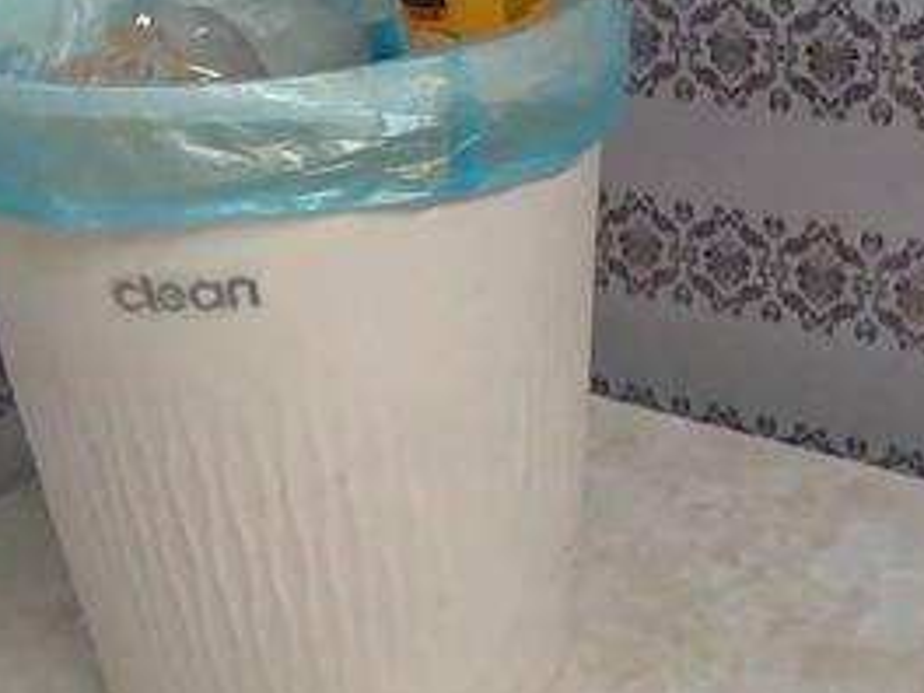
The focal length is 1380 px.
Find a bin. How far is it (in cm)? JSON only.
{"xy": [292, 306], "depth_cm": 44.4}
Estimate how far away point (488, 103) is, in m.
0.447
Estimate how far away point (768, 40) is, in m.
0.770
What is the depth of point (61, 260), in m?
0.438
